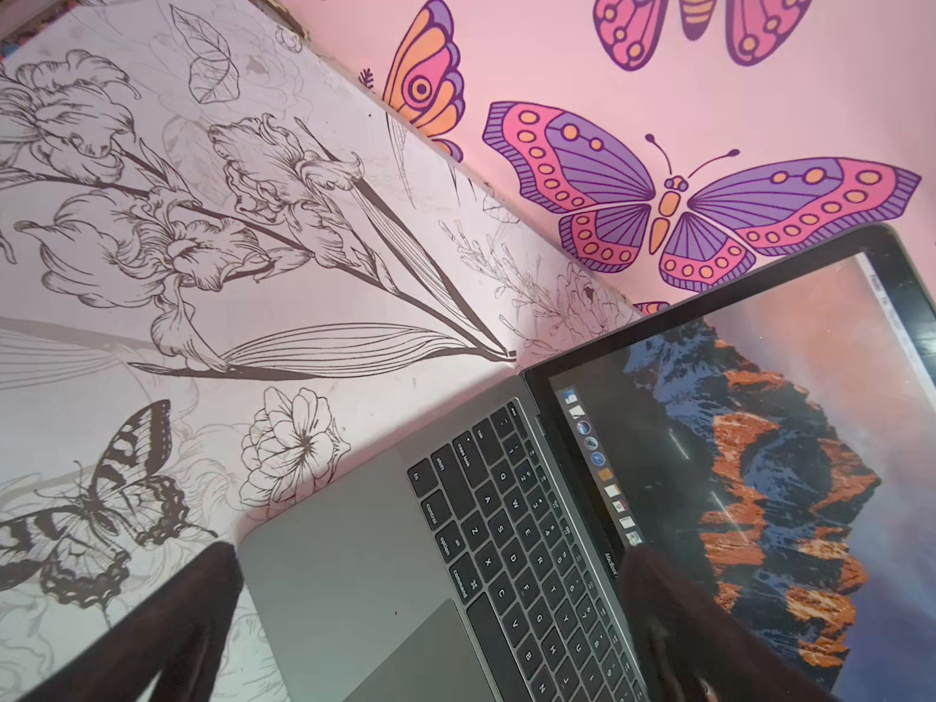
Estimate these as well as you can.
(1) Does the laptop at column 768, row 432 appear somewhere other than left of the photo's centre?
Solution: yes
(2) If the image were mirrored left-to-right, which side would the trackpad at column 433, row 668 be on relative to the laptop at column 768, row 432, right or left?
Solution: right
